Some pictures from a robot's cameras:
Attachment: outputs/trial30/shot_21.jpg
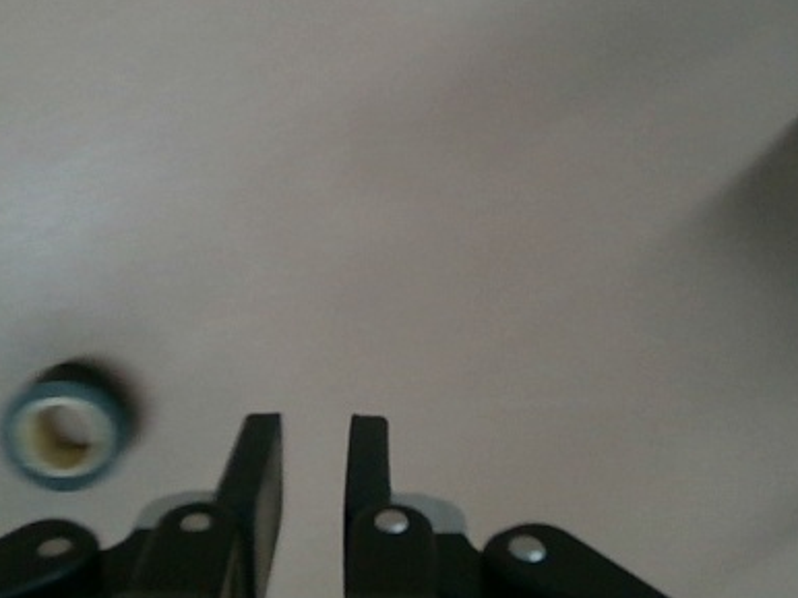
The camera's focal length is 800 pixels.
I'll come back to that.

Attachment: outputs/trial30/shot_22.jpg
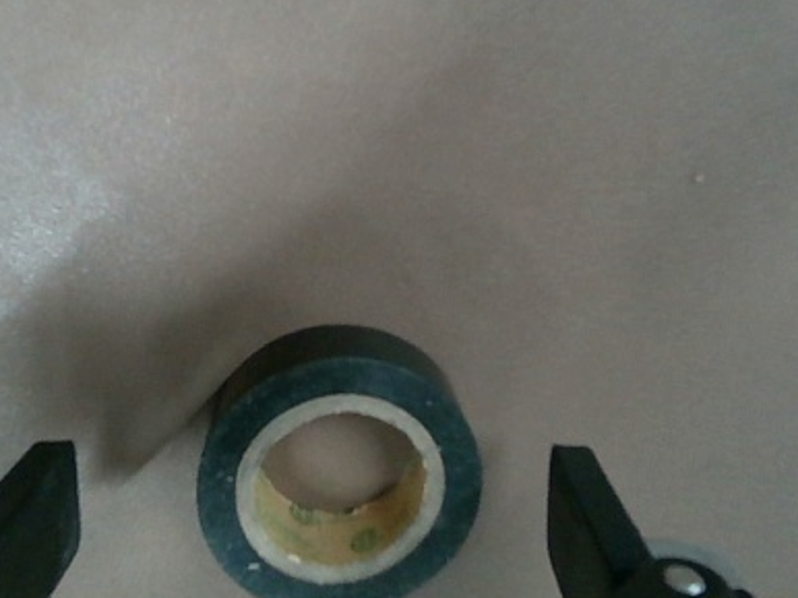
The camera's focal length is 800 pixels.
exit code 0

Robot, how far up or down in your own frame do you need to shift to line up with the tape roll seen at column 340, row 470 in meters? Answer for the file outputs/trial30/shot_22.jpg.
0.006 m up
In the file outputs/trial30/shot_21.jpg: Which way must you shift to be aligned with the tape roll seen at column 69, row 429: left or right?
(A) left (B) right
A
